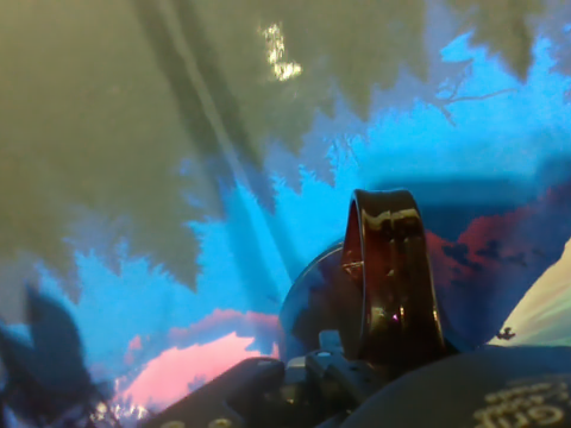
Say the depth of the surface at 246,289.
around 15.7 in
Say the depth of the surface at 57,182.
around 15.5 in
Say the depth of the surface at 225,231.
around 15.5 in
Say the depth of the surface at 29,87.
around 15.0 in
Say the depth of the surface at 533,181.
around 14.7 in
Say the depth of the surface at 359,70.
around 14.4 in
